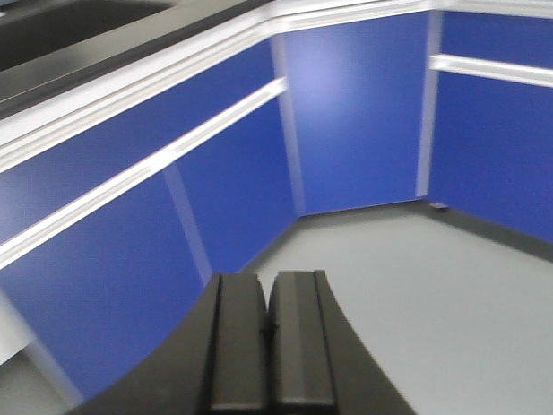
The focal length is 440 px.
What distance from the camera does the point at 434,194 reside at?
4.404ft

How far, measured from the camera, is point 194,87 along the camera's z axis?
900mm

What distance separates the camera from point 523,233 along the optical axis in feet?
4.234

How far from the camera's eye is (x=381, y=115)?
3.898ft

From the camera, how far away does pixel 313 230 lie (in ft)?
4.645

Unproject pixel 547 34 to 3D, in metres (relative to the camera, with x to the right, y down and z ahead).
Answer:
(0.559, -0.358, 0.917)

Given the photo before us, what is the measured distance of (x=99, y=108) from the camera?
750mm

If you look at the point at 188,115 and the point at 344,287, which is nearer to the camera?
the point at 188,115

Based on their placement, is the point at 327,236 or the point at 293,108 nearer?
the point at 293,108

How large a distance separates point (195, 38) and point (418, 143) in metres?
0.700

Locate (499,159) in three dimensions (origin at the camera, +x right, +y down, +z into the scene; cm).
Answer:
(56.8, -12.2, 114.3)

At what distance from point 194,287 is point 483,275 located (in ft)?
2.472

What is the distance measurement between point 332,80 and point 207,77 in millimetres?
351

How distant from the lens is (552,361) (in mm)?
995

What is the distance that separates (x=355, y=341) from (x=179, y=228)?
3.041ft

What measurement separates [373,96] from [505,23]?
32.7 cm

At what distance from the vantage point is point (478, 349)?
3.411 feet

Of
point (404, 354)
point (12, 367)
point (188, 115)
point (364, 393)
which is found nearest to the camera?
point (364, 393)

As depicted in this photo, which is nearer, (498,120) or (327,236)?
(498,120)

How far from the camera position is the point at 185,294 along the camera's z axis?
3.514 feet

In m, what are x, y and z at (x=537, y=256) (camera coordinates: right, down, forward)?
(0.698, 0.131, 1.215)

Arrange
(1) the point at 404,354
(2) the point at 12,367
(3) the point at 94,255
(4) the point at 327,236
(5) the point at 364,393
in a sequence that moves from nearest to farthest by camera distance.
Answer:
(5) the point at 364,393
(3) the point at 94,255
(1) the point at 404,354
(2) the point at 12,367
(4) the point at 327,236

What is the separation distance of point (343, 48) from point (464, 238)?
66.0 cm
